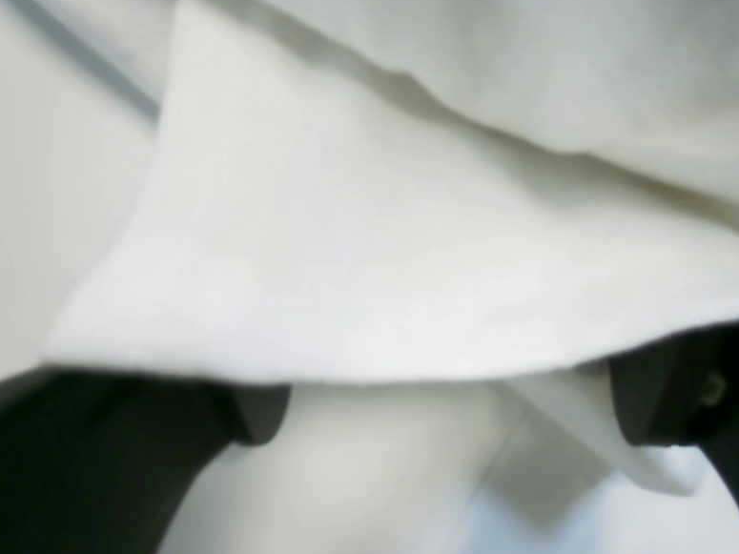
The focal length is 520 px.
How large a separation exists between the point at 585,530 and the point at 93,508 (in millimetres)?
107

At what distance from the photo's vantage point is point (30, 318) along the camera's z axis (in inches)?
4.48

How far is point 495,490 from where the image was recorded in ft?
0.393

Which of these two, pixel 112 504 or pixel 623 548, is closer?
pixel 112 504

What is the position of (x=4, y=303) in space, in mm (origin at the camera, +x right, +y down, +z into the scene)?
(-68, 5, 113)

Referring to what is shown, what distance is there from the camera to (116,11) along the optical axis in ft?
0.352

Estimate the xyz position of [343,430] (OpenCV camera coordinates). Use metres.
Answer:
(-0.005, 0.034, 0.118)

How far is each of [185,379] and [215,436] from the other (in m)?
0.013

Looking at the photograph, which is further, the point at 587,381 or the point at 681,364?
the point at 587,381

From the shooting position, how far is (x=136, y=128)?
4.13 inches

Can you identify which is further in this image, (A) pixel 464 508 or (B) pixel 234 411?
(A) pixel 464 508

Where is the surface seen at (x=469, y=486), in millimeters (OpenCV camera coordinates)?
(24, 50, 120)

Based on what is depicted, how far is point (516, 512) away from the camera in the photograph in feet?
0.395

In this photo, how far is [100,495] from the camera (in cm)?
7.0

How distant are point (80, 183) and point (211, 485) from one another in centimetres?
6.7

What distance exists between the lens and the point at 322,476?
0.120 meters

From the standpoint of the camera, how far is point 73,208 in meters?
0.111

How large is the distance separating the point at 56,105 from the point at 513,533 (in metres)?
0.133

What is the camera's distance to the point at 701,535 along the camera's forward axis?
0.398 feet

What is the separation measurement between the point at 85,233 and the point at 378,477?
0.257ft

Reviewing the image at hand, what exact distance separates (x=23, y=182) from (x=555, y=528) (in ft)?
0.447
